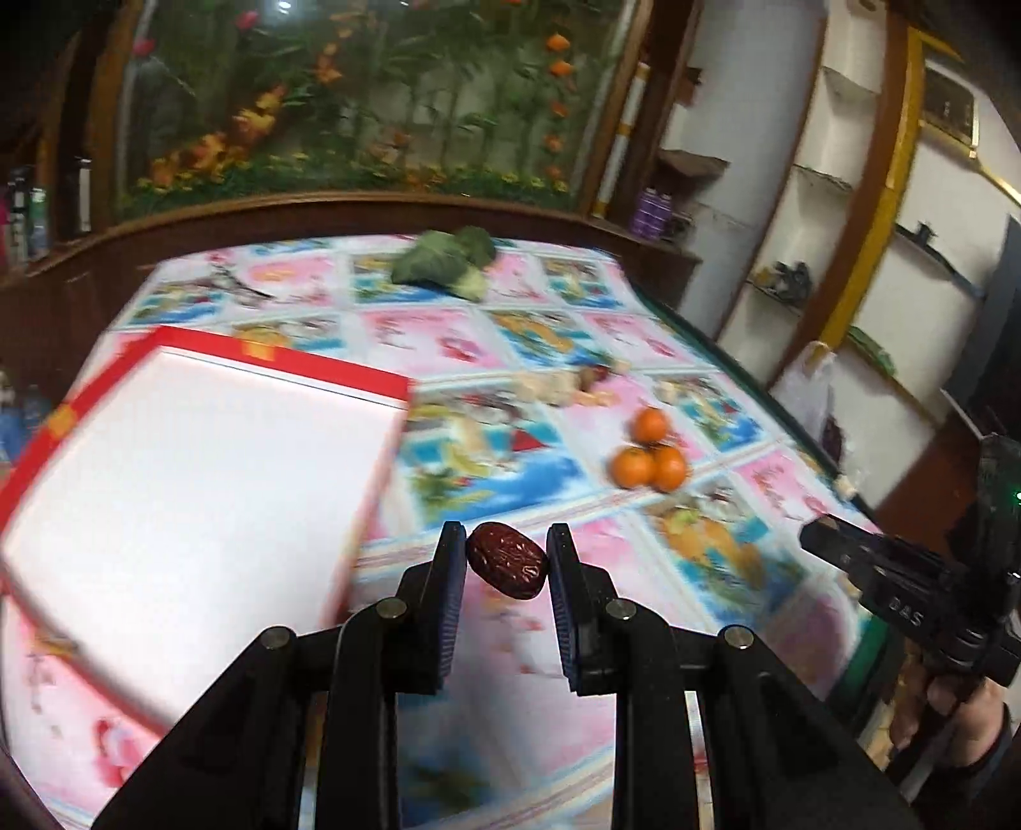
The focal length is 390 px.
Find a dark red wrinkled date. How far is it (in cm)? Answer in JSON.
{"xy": [505, 557], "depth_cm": 10.6}
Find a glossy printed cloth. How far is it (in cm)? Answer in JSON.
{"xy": [508, 750], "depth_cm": 12.6}
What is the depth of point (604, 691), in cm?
6.2
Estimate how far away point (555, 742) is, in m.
0.132
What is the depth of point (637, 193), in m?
1.303
